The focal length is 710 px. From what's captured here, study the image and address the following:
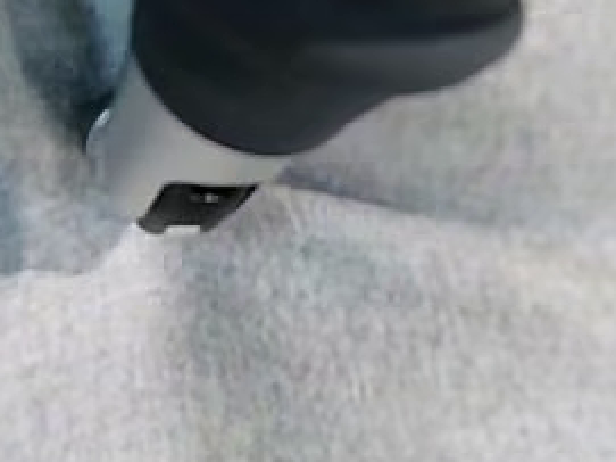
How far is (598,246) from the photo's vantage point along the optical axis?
0.149 metres

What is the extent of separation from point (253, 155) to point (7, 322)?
0.184ft

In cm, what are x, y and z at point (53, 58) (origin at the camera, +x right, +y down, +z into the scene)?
(-4.6, -3.1, 12.1)

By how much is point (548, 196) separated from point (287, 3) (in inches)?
3.57

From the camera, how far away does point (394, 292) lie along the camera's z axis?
0.141m

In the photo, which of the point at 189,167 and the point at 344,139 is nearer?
the point at 189,167

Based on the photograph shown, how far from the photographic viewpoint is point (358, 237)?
0.464 feet

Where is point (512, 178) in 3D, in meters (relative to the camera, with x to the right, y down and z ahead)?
(0.036, -0.010, 0.141)

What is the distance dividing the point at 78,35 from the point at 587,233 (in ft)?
0.335

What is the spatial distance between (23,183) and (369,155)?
64mm

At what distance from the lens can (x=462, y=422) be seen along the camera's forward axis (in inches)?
5.57

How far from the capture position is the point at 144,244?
129 mm

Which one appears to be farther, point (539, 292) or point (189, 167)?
point (539, 292)

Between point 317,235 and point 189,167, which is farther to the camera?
point 317,235

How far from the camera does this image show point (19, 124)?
11.7 cm

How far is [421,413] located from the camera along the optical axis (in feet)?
0.458

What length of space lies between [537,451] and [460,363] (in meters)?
0.020

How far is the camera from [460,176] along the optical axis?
0.462 ft

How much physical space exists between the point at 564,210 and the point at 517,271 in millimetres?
14

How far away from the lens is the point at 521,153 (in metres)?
0.139

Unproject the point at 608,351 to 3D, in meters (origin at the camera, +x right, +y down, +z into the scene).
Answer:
(0.054, 0.022, 0.149)
